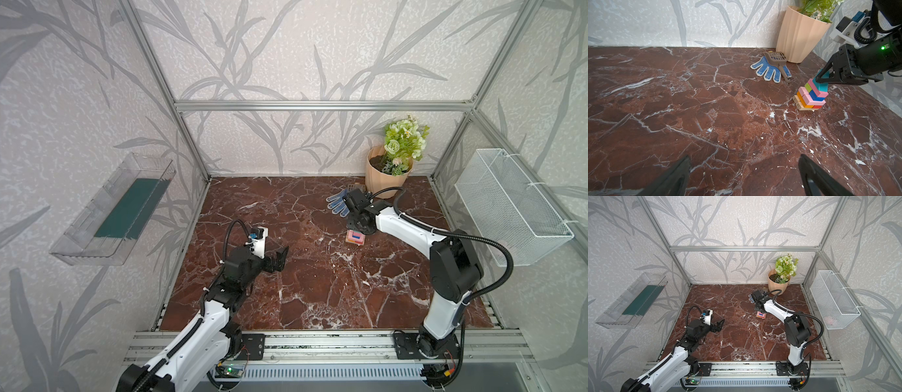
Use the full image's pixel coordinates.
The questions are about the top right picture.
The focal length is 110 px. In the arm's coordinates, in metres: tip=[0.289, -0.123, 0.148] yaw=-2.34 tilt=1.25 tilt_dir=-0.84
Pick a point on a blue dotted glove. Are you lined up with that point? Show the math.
Blue dotted glove: pixel (770, 71)
Spot straight below the gripper: (727, 188)
Offset right in the picture ≈ 0.142 m
Offset up in the picture ≈ 0.355 m
Picture right, in the arm's axes = (cos(yaw), sin(yaw)) = (cos(-2.34), sin(-2.34)) = (-0.696, -0.718)
Picture up, in the arm's axes = (-sin(yaw), cos(yaw)) = (0.718, -0.696)
Move = offset right × picture right + offset up × picture up = 0.142 × (-0.696, -0.718) + 0.355 × (0.718, -0.696) = (0.156, -0.349) m
Target = tip + move = (0.289, -0.123) + (0.156, -0.349) = (0.445, -0.472) m
Distance to move = √(0.156² + (-0.349)²) = 0.382 m
Lined up (within 0.02 m)? 0.382 ≥ 0.02, so no
